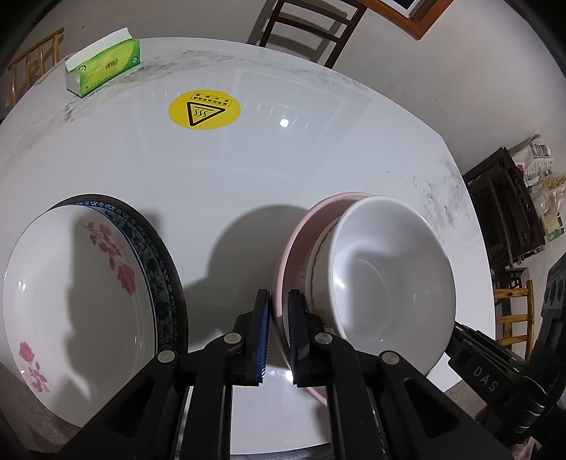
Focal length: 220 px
Between the table seen at x=248, y=184 and the dark plate seen at x=166, y=276, how far is it, in m? Answer: 0.123 metres
The table seen at x=248, y=184: more than 0.1 metres from the lens or not? Answer: yes
Say how far pixel x=194, y=281 is from pixel x=433, y=378. Use m. Answer: 0.331 metres
What's the 3D distance pixel x=415, y=315 to pixel x=400, y=151, in m? Answer: 0.348 metres
The dark plate seen at x=166, y=276 is less than 0.3 metres from camera, true? Answer: yes
Based on this photo, what's the distance between pixel x=181, y=269 and pixel x=105, y=316, in m? Answer: 0.078 metres
